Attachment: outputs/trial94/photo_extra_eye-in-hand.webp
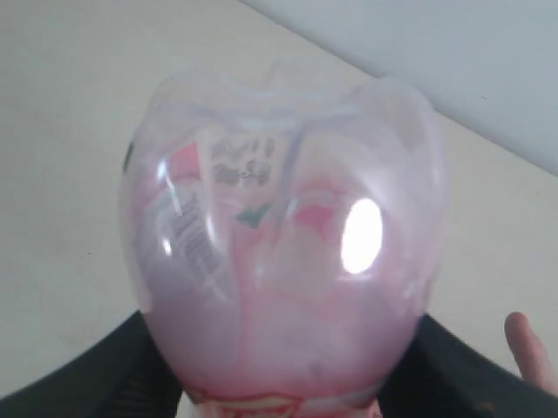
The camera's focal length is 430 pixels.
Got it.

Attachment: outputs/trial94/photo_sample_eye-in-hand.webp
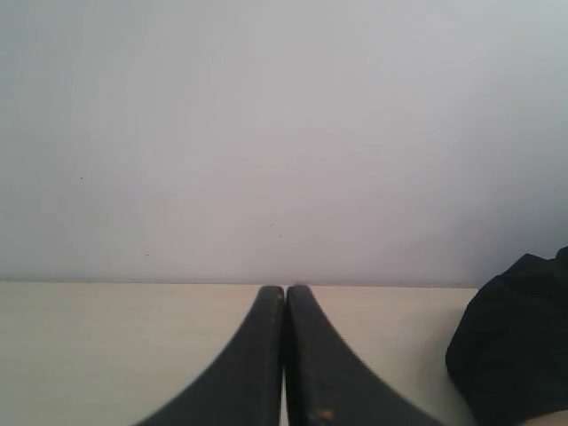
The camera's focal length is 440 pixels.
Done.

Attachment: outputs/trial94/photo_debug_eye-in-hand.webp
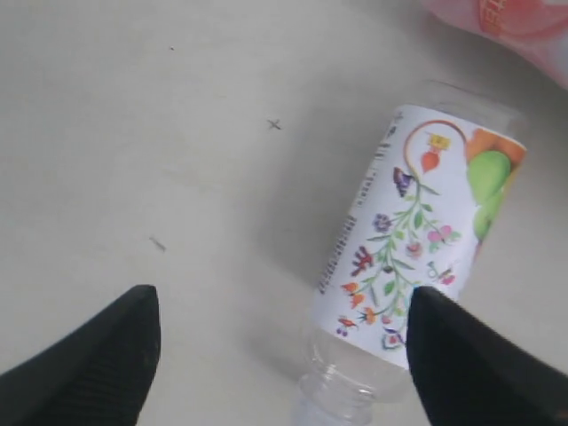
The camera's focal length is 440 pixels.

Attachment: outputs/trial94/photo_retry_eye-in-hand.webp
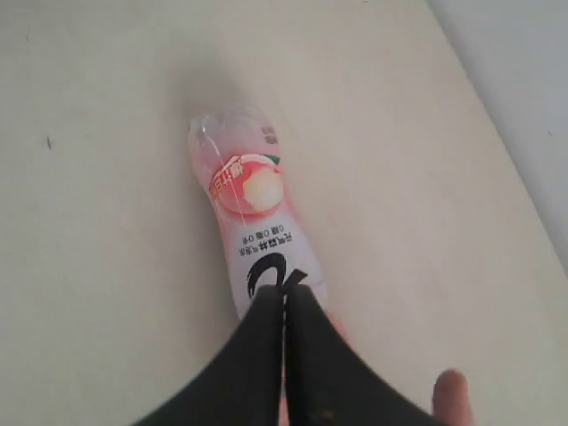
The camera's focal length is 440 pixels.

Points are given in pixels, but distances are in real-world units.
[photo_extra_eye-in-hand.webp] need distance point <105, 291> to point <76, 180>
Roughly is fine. Point <105, 291> and point <76, 180> are 125 millimetres apart.
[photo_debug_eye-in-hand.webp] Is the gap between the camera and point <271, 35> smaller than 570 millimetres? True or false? true
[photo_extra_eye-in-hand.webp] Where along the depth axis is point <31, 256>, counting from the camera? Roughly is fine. Point <31, 256> has a depth from the camera of 433 millimetres.
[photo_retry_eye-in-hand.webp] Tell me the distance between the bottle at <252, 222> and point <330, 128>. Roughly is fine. Measured point to point, the bottle at <252, 222> and point <330, 128> are 134 millimetres apart.
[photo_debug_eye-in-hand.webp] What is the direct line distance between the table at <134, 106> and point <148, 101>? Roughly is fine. As the crow flies, the table at <134, 106> to point <148, 101> is 11 millimetres.
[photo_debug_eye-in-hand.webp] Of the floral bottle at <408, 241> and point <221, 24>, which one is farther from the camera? Of point <221, 24> and the floral bottle at <408, 241>, the one sitting further away is point <221, 24>.
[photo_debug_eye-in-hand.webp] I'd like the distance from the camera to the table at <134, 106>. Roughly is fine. The distance from the camera to the table at <134, 106> is 301 millimetres.
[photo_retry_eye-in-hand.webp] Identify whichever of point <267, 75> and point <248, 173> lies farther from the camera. Between point <267, 75> and point <248, 173>, the object deeper in the scene is point <267, 75>.
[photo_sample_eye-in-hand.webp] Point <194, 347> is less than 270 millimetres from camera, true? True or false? false
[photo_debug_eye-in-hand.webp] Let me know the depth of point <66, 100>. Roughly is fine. The depth of point <66, 100> is 311 millimetres.
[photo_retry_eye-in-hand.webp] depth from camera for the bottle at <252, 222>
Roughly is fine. Judging by eye, the bottle at <252, 222> is 306 millimetres from the camera.
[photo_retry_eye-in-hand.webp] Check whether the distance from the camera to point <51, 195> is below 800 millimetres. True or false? true
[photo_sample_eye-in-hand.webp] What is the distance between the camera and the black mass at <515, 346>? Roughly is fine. Looking through the camera, the black mass at <515, 346> is about 386 millimetres away.
